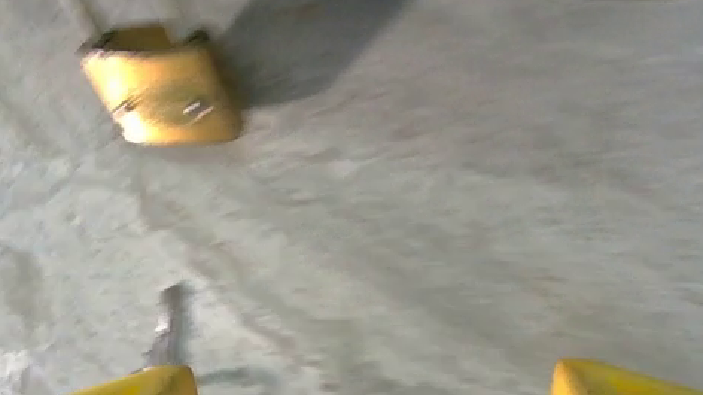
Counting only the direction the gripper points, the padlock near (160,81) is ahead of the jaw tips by 0.050m.
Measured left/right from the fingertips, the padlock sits 0.045m to the left.
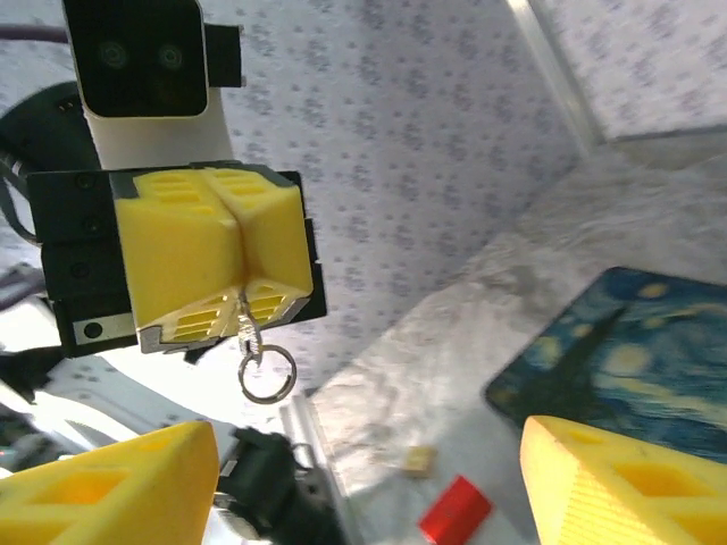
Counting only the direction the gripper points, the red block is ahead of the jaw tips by 0.177m.
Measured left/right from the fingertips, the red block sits 0.079m to the right.
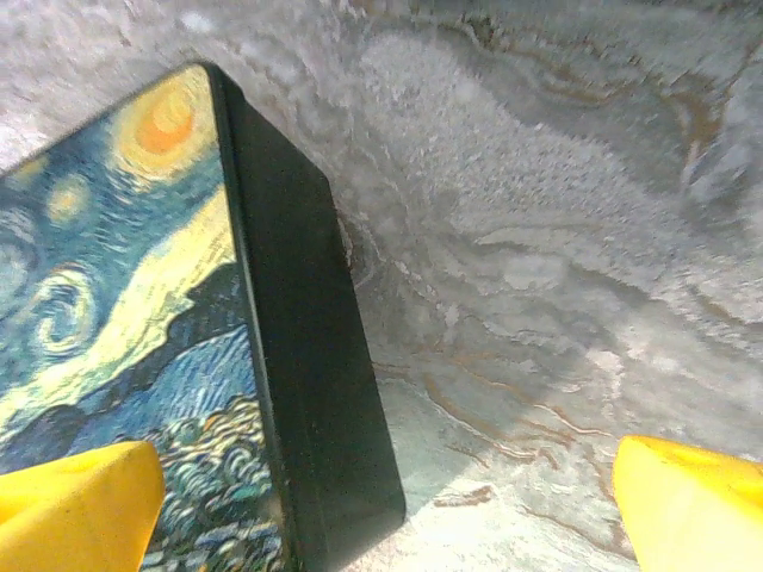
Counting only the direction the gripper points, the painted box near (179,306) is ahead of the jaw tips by 0.052m.
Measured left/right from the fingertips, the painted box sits 0.061m to the left.
